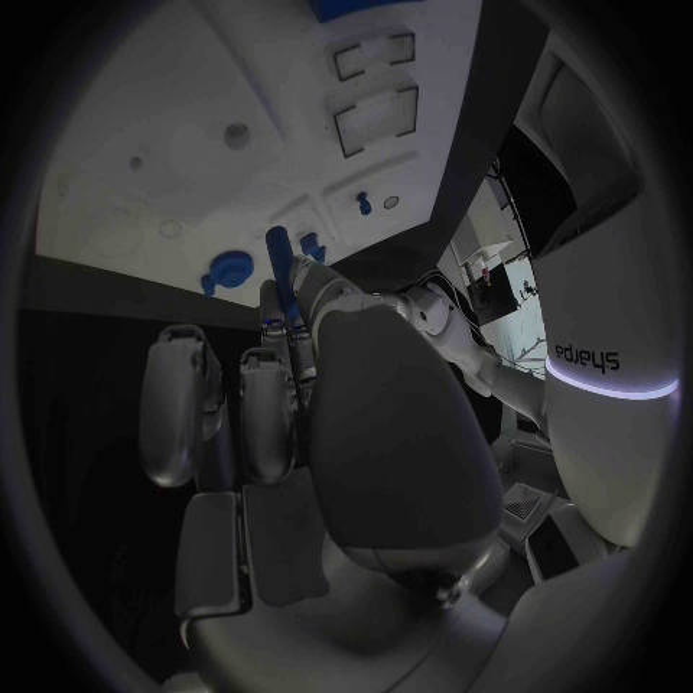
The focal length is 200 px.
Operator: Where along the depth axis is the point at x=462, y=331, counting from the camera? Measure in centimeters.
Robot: 45.9
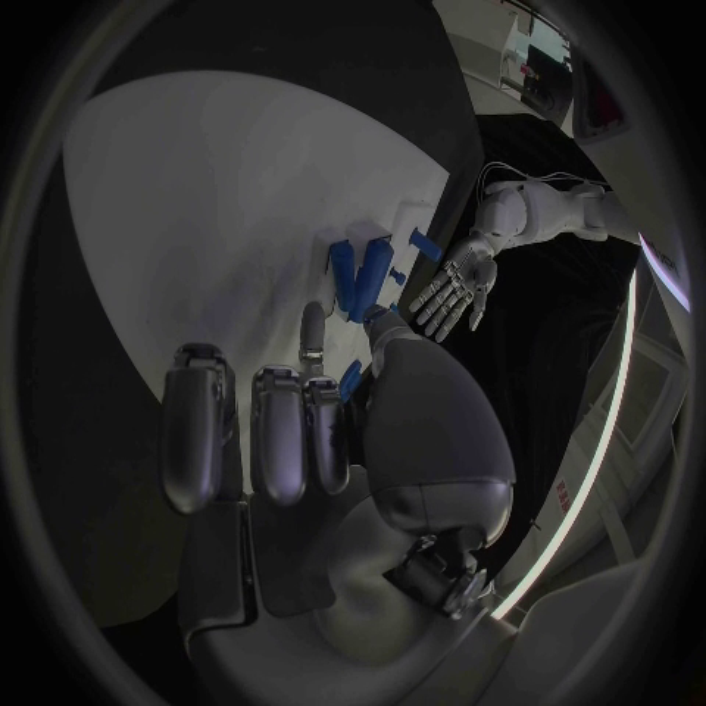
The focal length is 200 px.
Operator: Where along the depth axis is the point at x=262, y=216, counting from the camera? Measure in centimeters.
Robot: 7.9
